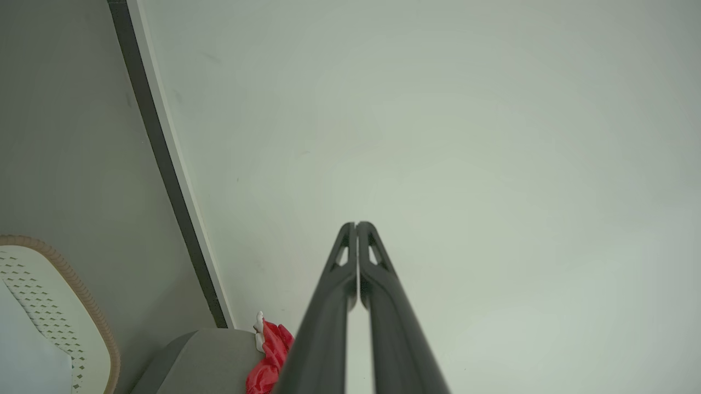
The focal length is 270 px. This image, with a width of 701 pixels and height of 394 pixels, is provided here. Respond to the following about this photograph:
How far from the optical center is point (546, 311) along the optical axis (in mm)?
886

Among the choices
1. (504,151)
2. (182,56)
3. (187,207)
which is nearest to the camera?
(182,56)

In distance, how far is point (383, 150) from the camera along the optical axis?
0.649 m

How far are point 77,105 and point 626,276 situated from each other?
146.0 centimetres

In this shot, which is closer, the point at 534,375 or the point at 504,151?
the point at 504,151

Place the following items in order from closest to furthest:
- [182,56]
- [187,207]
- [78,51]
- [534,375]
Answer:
1. [78,51]
2. [182,56]
3. [187,207]
4. [534,375]

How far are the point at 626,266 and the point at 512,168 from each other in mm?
532

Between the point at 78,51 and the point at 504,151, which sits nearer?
the point at 78,51

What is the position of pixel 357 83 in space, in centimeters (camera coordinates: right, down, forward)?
(1.5, -27.2, 57.9)

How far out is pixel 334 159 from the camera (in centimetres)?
66.4

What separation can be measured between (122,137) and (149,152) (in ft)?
0.275

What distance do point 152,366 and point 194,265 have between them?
310mm

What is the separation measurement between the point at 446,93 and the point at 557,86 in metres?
0.240

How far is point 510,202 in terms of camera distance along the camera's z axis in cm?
70.3

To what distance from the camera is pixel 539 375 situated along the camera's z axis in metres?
1.062

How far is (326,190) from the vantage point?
705mm

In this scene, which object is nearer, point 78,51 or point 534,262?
point 78,51

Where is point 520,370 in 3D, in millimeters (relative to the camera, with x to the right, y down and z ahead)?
(690, 663, 1053)

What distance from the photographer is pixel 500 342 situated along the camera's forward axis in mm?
974

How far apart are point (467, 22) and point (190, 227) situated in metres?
0.861

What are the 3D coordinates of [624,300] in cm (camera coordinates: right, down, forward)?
(90.3, 30.5, 83.6)

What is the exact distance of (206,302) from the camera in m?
0.926

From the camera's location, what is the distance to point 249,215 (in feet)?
2.469
